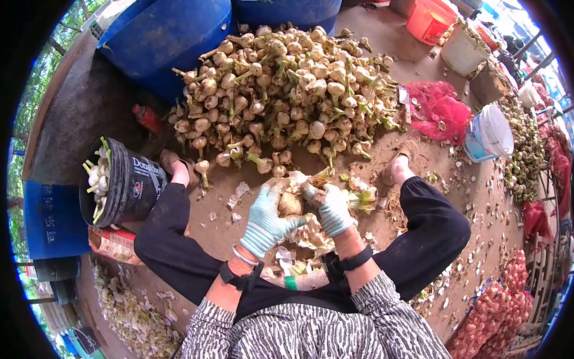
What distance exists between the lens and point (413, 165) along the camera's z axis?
2.129 ft

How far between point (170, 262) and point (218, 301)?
0.153 metres

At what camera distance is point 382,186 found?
667 millimetres

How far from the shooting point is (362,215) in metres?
0.656

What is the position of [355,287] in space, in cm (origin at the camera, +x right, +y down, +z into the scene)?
(13.1, 20.6, 30.4)

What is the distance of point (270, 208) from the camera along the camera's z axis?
317mm

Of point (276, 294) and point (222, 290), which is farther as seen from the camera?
point (276, 294)

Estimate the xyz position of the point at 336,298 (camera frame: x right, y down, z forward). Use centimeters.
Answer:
(10.4, 25.7, 34.1)

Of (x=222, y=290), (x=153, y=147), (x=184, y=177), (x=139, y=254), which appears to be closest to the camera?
(x=222, y=290)

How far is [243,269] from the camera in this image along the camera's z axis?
29.2 centimetres

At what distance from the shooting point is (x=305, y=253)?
2.082 ft

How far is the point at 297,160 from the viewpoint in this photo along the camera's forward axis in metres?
0.716

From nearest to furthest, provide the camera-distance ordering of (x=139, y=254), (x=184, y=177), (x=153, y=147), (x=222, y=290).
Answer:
(x=222, y=290)
(x=139, y=254)
(x=184, y=177)
(x=153, y=147)

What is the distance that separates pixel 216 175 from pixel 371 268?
62.6 centimetres

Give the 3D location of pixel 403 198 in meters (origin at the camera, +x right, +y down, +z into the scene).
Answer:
(0.333, 0.051, 0.468)

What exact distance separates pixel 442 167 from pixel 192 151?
3.651 ft

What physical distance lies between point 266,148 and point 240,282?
1.674ft

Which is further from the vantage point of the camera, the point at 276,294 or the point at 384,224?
the point at 384,224

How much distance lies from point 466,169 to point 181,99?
1383mm

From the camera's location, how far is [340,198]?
1.156 ft

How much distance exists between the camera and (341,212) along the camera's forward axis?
1.089ft

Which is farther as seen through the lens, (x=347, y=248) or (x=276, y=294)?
(x=276, y=294)

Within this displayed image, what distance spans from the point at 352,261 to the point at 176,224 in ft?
1.394
